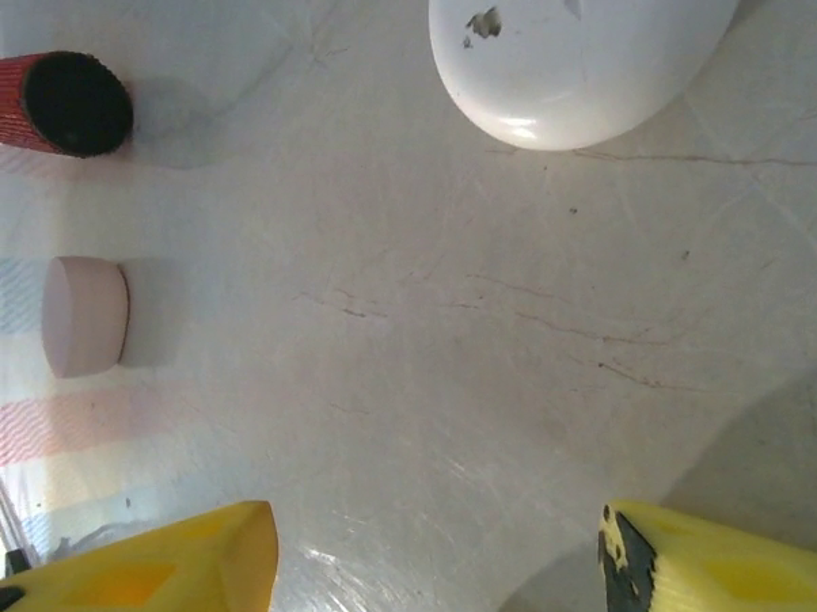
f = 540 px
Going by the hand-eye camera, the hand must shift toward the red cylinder up.
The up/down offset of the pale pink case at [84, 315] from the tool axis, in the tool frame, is 0.9 in down.
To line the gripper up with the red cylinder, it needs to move 5.6 in left.
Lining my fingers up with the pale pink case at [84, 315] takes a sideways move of 5.9 in left.
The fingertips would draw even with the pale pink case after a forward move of 5.5 in.
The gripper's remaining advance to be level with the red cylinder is 5.9 in.
